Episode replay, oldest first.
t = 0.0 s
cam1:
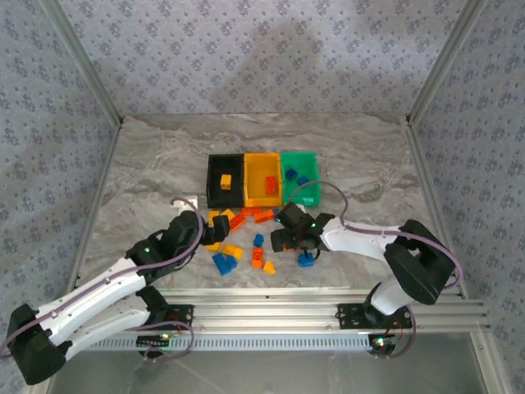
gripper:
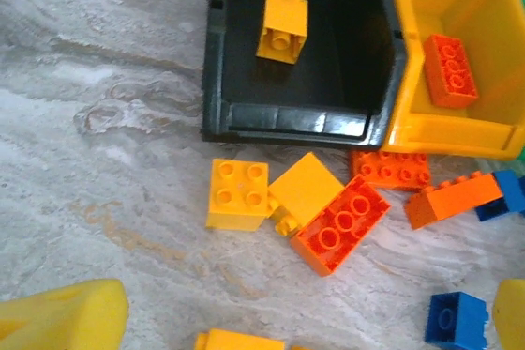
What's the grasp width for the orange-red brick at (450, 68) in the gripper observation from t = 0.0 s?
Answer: 0.039 metres
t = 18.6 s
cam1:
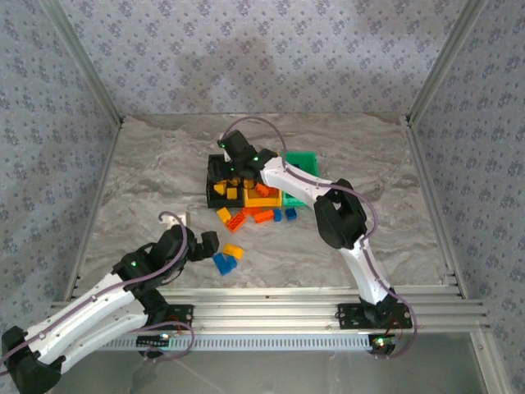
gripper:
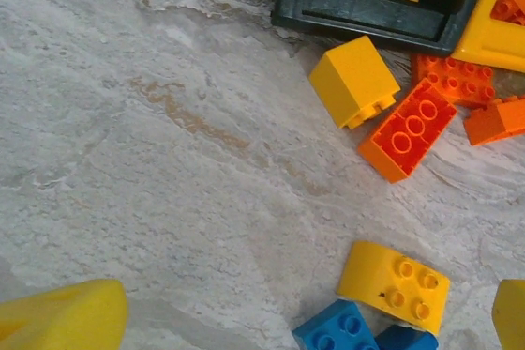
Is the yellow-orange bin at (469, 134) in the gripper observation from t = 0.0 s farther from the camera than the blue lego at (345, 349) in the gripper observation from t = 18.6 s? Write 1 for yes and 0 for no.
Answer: 1
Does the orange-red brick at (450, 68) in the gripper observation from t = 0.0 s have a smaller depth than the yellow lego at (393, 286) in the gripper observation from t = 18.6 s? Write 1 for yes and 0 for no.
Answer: 0
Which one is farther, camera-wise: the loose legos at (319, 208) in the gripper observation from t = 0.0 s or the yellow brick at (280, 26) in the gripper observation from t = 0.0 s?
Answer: The yellow brick
